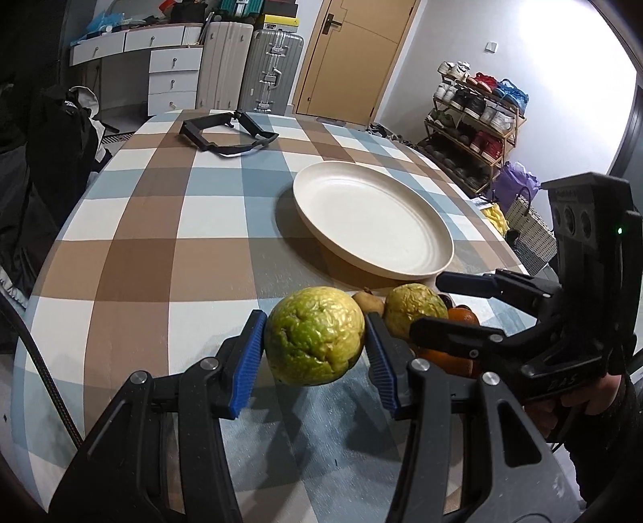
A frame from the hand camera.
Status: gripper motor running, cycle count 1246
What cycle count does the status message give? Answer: The cycle count is 1246.
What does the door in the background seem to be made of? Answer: Wood
Kindly provide the distance between the shoe rack near (478, 117) and the wrinkled green-yellow fruit near (316, 336). Answer in m. Answer: 2.038 m.
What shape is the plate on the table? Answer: Round
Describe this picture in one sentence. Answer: A black gripper with blue pads holds a wrinkled green-yellow fruit over a table with a checked cloth, with a white plate, more fruit and a black strap on the table and suitcases, a door and a shoe rack behind it.
what is distance of the surface at (234, 72) to the camera
Answer in m. Answer: 1.447 m.
